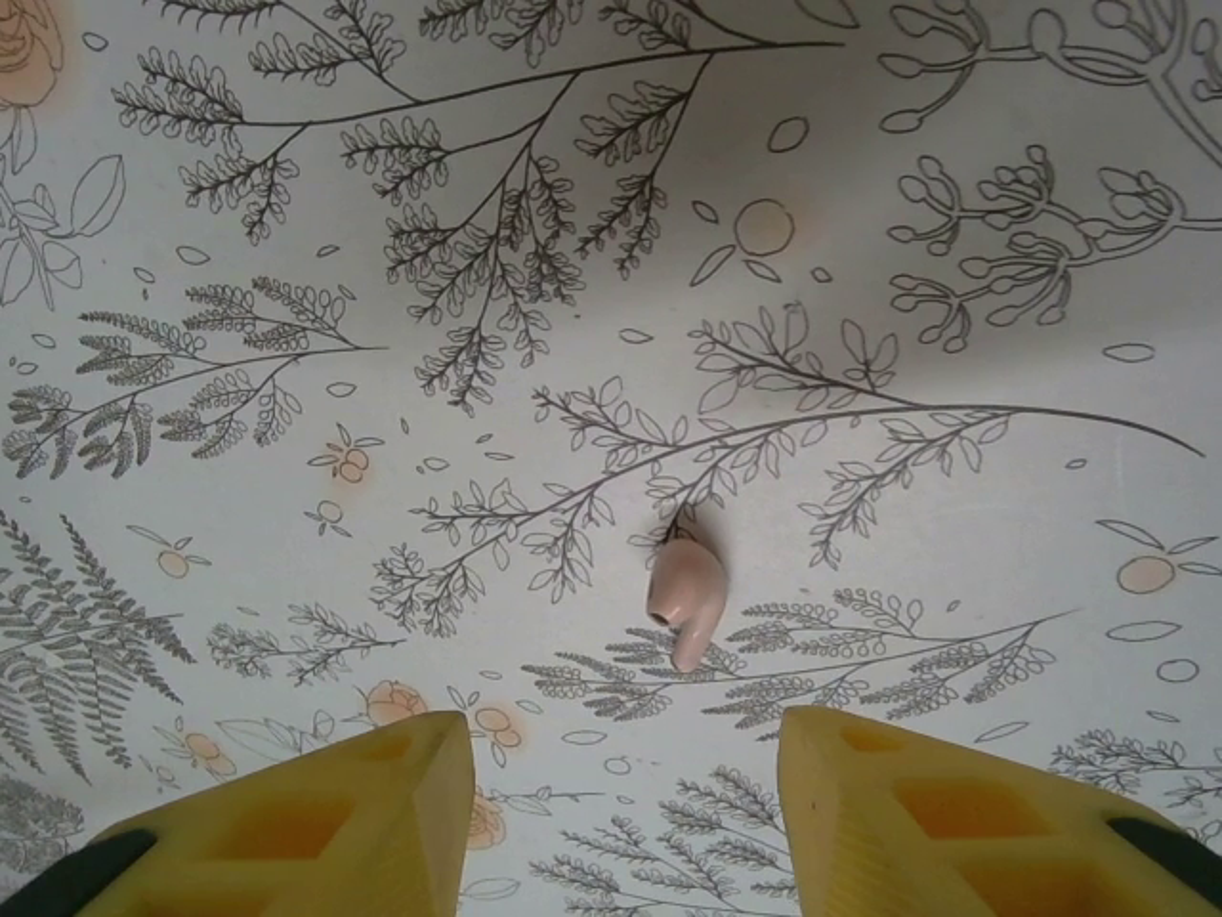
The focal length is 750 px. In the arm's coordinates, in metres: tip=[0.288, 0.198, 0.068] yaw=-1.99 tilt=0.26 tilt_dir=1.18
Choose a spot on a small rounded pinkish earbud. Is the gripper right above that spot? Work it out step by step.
Small rounded pinkish earbud: pixel (684, 600)
Going straight down, the gripper lands at: (692, 533)
Error right in the picture ≈ 0.001 m
Error up in the picture ≈ -0.009 m
Picture right, in the arm's axes = (cos(yaw), sin(yaw)) = (cos(-1.99), sin(-1.99)) = (-0.407, -0.913)
Picture up, in the arm's axes = (-sin(yaw), cos(yaw)) = (0.913, -0.407)
Move = error right · picture right + error up · picture up = 0.001 · (-0.407, -0.913) + (-0.009) · (0.913, -0.407) = (-0.009, 0.003) m
Goal = tip + move = (0.288, 0.198) + (-0.009, 0.003) = (0.279, 0.201) m
Distance to move = √((-0.009)² + 0.003²) = 0.009 m
Lined up (within 0.02 m)? 0.009 < 0.02, so yes
